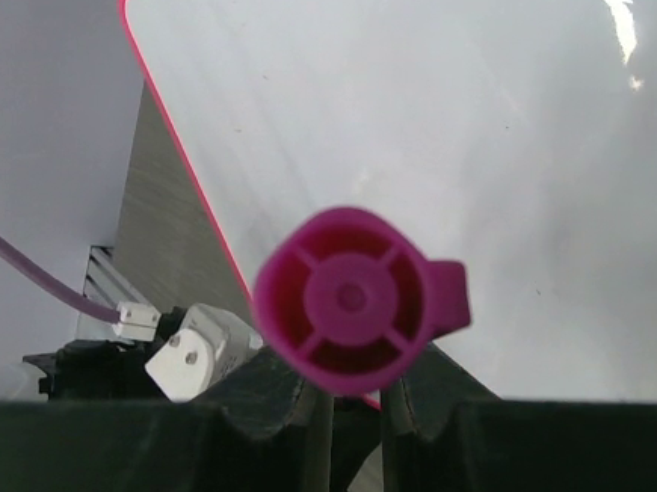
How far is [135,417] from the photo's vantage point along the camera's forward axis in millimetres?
35

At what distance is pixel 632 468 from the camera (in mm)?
32

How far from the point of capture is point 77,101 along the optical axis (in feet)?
2.594

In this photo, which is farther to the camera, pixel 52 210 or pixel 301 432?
pixel 52 210

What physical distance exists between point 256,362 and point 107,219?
833mm

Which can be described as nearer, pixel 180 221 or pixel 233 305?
pixel 233 305

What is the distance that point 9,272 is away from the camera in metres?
0.818

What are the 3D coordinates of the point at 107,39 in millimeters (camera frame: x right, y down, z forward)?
(-288, -270, 784)

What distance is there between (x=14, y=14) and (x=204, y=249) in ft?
1.269

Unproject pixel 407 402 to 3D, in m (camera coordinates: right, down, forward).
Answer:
(0.010, 0.020, 0.077)

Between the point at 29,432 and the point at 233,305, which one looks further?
the point at 233,305

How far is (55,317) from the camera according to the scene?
875mm

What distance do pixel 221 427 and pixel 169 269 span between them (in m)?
0.660

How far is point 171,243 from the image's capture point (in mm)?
678

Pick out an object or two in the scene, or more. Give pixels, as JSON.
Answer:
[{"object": "magenta marker", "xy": [355, 302]}]

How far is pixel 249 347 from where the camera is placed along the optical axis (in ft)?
0.942

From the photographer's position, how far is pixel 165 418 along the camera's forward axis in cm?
3.5

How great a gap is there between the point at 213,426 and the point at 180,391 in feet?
0.832
